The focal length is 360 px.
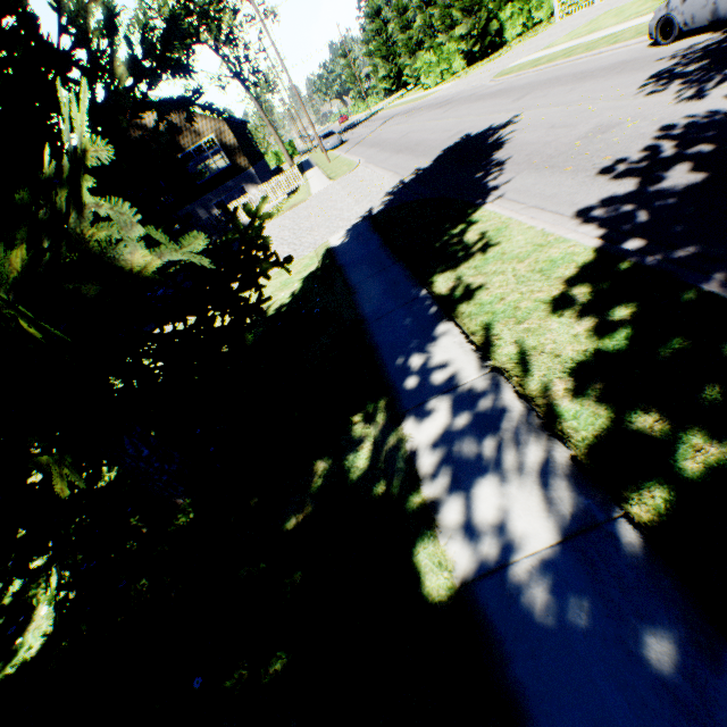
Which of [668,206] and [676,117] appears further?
[676,117]

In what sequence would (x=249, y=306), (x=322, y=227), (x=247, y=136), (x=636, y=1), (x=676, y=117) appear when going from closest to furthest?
(x=249, y=306)
(x=676, y=117)
(x=322, y=227)
(x=636, y=1)
(x=247, y=136)

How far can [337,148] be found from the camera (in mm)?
36844

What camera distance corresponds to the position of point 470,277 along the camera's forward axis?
17.8 feet

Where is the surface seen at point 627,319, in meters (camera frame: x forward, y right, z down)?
(3.49, 2.54, -0.42)

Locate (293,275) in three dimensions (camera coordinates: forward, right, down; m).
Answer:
(10.10, -1.94, -2.45)

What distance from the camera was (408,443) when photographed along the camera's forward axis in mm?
3580

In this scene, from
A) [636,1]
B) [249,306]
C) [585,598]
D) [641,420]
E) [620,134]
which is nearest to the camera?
[585,598]

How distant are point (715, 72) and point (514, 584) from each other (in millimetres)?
10768

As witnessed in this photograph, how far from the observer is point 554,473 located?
107 inches

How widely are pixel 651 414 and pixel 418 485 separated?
186cm

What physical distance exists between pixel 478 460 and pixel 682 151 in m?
6.19

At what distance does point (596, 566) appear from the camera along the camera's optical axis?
220cm

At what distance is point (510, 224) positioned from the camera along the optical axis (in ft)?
20.2

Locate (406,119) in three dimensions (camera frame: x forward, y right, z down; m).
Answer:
(27.34, 3.20, -18.33)

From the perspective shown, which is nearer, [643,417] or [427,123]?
[643,417]

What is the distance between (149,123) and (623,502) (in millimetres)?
32198

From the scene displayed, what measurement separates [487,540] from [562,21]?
4298cm

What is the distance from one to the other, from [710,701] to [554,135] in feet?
34.7

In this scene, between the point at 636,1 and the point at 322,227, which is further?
the point at 636,1

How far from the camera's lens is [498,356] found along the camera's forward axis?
3.92 m

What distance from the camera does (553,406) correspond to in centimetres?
315

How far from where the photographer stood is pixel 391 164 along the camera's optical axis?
1602 centimetres
